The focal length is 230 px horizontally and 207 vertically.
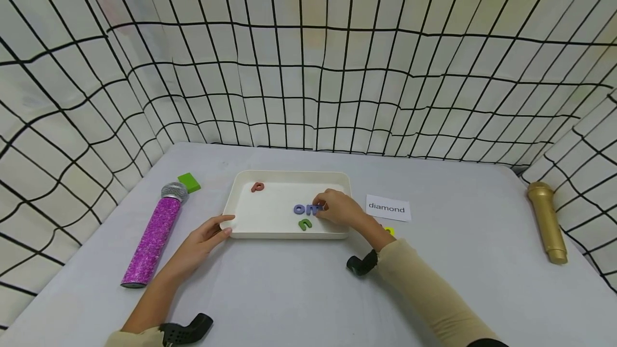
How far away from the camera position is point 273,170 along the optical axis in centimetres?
60.3

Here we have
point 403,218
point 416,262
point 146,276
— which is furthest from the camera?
point 403,218

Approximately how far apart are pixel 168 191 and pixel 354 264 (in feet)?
1.37

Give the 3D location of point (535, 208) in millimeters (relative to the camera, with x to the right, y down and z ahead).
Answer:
(518, 95, 562)

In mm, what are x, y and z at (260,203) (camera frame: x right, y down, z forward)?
(-134, 77, 539)

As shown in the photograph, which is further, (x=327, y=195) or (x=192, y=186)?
(x=192, y=186)

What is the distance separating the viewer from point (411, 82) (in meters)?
0.55

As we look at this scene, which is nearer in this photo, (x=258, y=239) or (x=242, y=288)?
(x=242, y=288)

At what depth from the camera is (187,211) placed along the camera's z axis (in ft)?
1.67

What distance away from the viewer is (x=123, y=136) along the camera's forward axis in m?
0.51

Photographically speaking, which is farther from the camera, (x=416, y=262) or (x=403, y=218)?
(x=403, y=218)

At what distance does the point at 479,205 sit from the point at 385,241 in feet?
1.06

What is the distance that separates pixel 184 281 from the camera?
15.04 inches

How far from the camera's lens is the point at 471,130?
0.63 meters

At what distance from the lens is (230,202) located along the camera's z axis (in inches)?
21.06

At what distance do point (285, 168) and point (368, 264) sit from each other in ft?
1.09

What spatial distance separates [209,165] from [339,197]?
14.83 inches

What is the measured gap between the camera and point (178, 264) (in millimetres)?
358

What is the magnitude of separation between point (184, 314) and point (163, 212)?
0.687 ft

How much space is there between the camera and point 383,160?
0.68 m

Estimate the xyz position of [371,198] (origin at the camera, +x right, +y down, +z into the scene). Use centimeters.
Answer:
(12.7, 6.8, 57.1)

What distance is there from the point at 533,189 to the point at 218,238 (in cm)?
73.0

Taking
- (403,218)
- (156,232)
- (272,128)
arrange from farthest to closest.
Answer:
(272,128) → (403,218) → (156,232)
